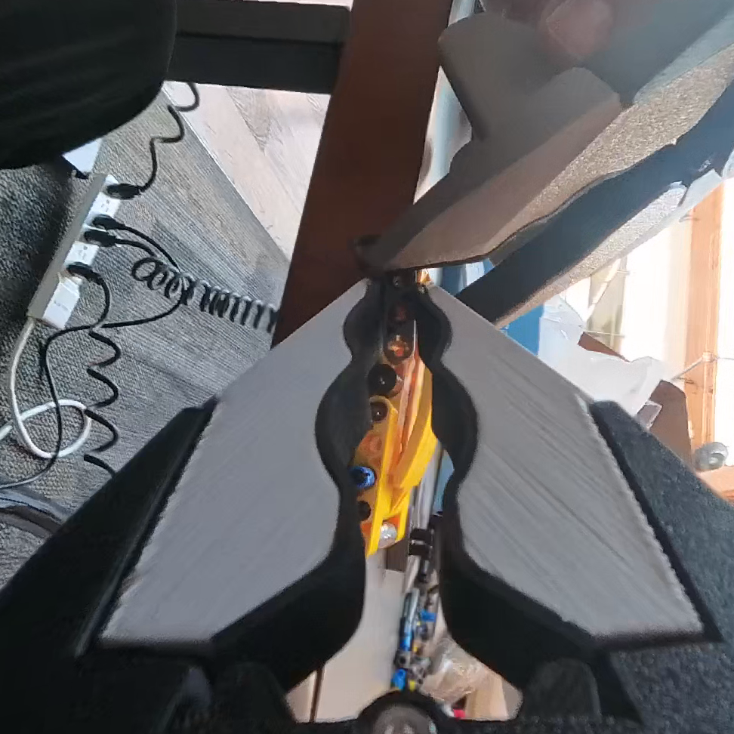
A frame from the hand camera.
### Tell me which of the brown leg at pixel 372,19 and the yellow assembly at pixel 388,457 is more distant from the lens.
Ranking the brown leg at pixel 372,19 and the yellow assembly at pixel 388,457 by depth, the farther comes out as the brown leg.

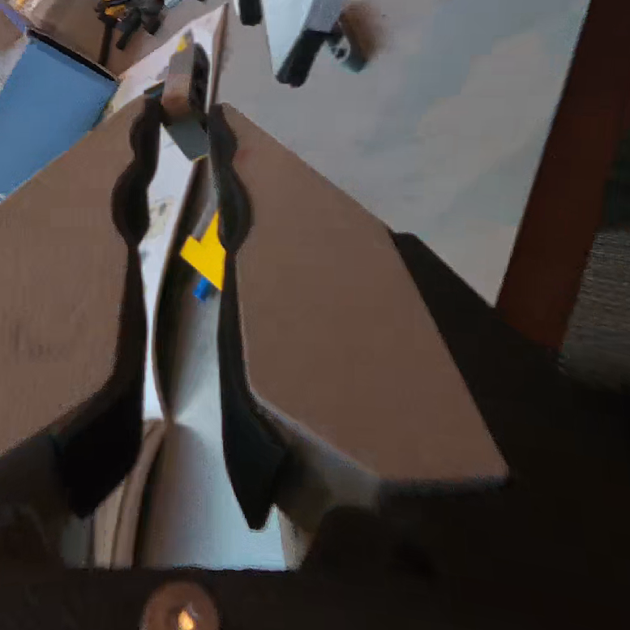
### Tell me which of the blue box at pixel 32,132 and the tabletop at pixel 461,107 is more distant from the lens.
Ranking the blue box at pixel 32,132 and the tabletop at pixel 461,107 by depth, the farther comes out as the blue box.

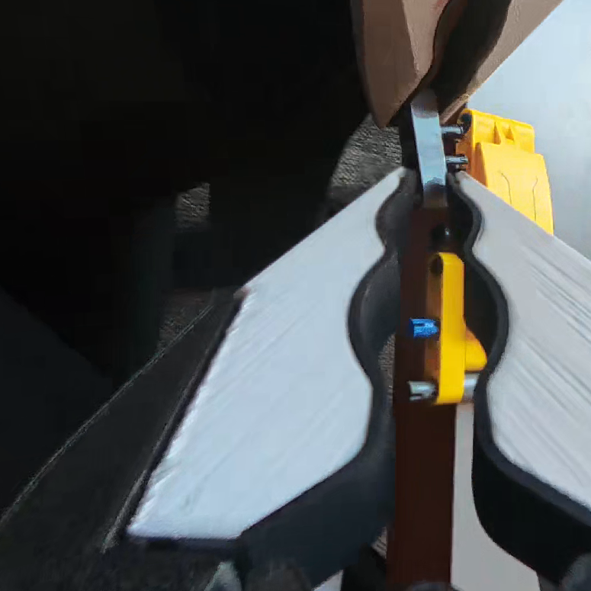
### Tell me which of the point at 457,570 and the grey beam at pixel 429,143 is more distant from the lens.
Ranking the point at 457,570 and the grey beam at pixel 429,143 by depth, the farther comes out as the point at 457,570.

